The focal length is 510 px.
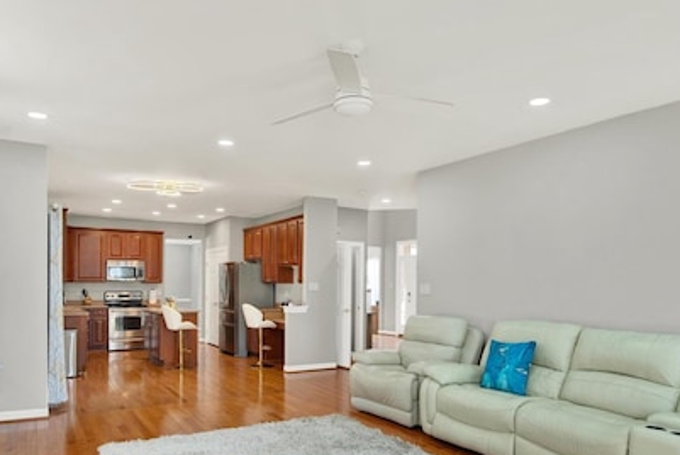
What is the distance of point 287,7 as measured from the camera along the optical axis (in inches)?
96.9

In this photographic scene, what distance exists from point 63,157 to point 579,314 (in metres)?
5.11

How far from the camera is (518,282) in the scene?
4736 millimetres

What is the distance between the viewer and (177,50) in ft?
9.46

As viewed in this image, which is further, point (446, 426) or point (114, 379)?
point (114, 379)

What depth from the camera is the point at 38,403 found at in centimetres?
454

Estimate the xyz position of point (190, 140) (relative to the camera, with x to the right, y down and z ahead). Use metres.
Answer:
(-1.37, -0.78, 4.64)

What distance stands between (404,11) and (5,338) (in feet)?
14.3

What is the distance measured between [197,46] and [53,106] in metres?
1.58

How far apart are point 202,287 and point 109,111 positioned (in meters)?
7.40

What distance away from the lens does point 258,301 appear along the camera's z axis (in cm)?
877

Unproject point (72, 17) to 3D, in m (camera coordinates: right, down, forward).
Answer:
(-1.31, -1.01, 2.51)

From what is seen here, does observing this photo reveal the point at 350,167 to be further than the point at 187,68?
Yes

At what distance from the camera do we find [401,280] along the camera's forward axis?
11049mm

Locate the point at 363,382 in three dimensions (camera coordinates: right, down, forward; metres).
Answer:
(0.23, 1.55, 4.93)

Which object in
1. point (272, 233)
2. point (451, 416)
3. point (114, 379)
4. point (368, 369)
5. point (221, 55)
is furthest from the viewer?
point (272, 233)

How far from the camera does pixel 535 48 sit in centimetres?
294

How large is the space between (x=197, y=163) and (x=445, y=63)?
3245mm

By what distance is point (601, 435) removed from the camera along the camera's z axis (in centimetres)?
310

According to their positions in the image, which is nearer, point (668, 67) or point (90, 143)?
point (668, 67)

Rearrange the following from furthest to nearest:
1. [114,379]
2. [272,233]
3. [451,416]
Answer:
[272,233] > [114,379] > [451,416]

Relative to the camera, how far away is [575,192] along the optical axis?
4354 millimetres

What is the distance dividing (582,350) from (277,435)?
2.53 m
